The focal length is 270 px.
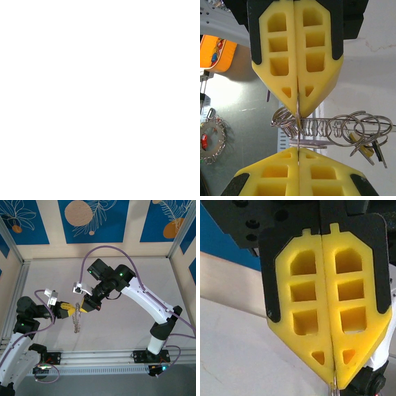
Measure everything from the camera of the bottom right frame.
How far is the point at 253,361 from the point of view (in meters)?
0.63

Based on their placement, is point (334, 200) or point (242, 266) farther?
point (242, 266)

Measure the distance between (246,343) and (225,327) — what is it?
0.08 meters

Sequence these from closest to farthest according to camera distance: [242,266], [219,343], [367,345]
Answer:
[367,345], [219,343], [242,266]

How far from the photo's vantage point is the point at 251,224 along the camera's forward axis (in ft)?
0.46

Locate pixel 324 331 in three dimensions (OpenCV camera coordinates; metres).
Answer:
(0.011, 0.013, 0.107)

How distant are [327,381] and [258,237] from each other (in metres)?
0.07

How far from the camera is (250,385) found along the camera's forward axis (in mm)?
558

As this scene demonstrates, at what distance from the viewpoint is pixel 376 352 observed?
450 mm

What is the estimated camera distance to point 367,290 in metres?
0.10

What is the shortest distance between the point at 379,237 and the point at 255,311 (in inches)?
30.70

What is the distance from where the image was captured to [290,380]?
1.990 ft

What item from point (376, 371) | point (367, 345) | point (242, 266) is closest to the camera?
point (367, 345)

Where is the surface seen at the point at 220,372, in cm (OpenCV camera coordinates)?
(-15.8, 15.4, 57.4)

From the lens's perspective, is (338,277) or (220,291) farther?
(220,291)

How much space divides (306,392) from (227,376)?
0.17 meters

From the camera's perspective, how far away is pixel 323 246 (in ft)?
0.36

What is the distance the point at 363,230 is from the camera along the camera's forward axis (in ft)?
0.35

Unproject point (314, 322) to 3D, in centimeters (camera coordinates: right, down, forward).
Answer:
(0.7, 1.0, 11.3)

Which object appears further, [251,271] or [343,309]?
[251,271]

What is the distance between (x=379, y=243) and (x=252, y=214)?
60 millimetres

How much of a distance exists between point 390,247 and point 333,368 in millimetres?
84

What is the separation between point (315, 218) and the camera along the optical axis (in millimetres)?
113
